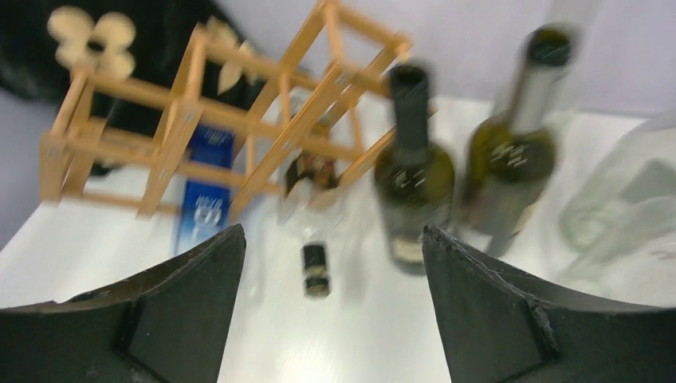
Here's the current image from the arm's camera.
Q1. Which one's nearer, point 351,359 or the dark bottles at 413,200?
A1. the dark bottles at 413,200

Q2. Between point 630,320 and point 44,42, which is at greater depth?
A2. point 44,42

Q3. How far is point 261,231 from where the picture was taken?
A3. 513 mm

